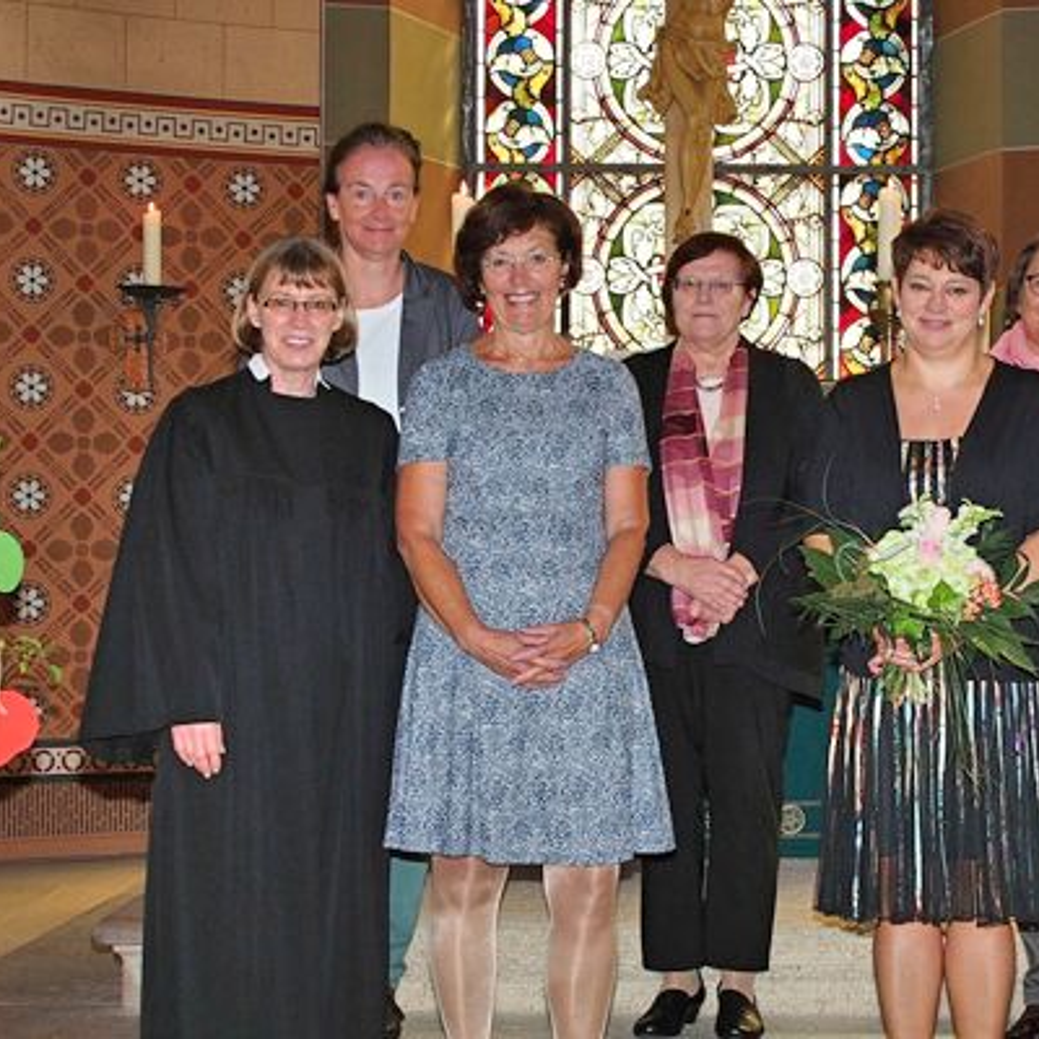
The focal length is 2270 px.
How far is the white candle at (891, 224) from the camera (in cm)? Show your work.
Endpoints: (890, 177), (890, 283)
Physical size ≈ 28.8 cm
Size in the image = 283 − 177 = 106 px
Depth = focal length × physical size / size in the image = 2270 × 28.8 / 106 = 616.8 cm
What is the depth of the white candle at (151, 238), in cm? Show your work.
Endpoints: (152, 201), (151, 284)
Physical size ≈ 26.6 cm
Size in the image = √((152 − 151)² + (284 − 201)²) = 83 px
Depth = focal length × physical size / size in the image = 2270 × 26.6 / 83 = 727.5 cm
